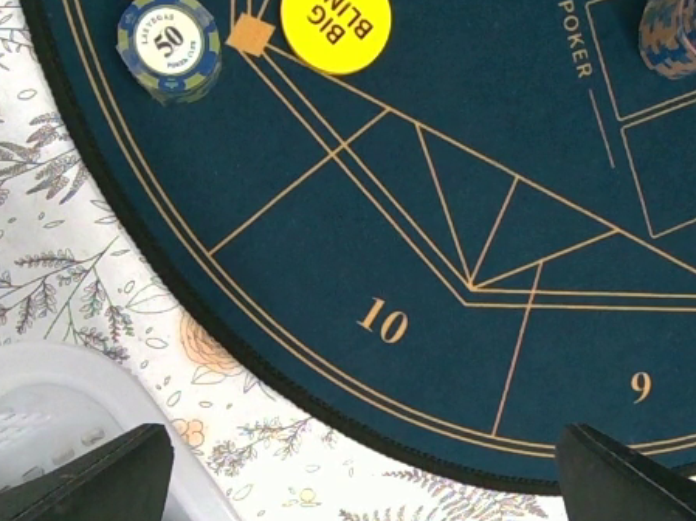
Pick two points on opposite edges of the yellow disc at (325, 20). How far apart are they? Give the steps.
Real span ≈ 5.0 cm
Edges: (281, 20), (391, 20)
Span in the image = 391 - 281 = 110 px
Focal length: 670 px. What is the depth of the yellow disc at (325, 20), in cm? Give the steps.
Depth = focal length * real span / span in the image = 670 * 5.0 / 110 = 30.5 cm
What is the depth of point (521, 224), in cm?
33.6
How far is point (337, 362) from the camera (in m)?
0.327
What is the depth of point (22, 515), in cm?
8.9
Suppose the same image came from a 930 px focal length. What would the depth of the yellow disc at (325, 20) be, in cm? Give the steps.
Depth = focal length * real span / span in the image = 930 * 5.0 / 110 = 42.3 cm
